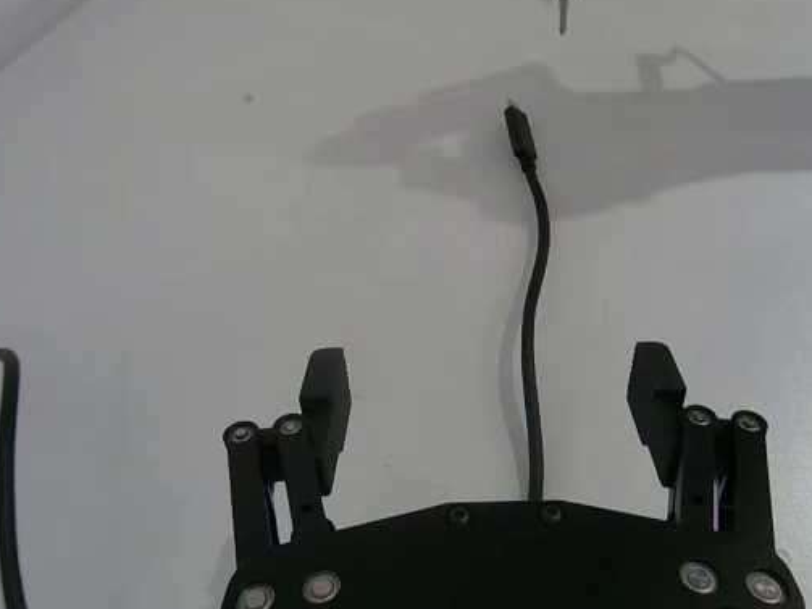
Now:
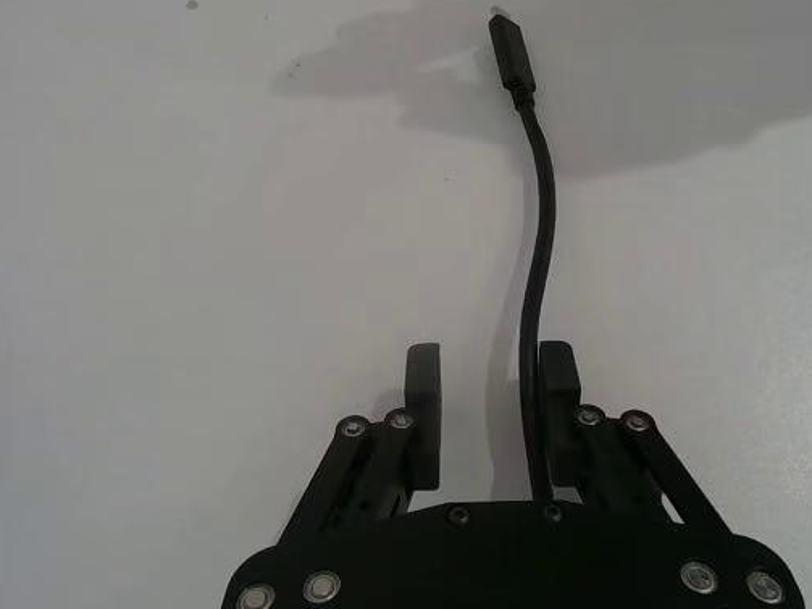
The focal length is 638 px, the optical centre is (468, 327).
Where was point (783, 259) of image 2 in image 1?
[668, 284]
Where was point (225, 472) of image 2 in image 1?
hidden
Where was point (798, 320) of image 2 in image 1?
[676, 326]
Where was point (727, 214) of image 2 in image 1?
[630, 253]
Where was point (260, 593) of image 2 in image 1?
on the gripper
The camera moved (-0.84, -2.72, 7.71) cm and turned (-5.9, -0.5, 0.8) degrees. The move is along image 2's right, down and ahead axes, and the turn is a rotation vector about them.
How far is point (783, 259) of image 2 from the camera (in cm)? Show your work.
Match in image 1: (668, 284)
Lens distortion: small
With the camera's turn undone = (668, 284) rotated by (5.9, 0.5, -0.8) degrees = (676, 214)
Disparity in x = 676 - 783 = -107 px
Pixels from centre = 676 - 468 = 208 px
Depth = (focal length * move right - pixels from centre * move ahead) / disparity = (638 * (-0.84) - 208 * 7.71) / (-107) = (-535.92 - 1603.68) / (-107) = -2139.6 / (-107) = 20.0 cm
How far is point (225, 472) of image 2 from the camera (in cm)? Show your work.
Match in image 1: hidden, so can't triangulate
Depth by eye ≈ 19.3 cm
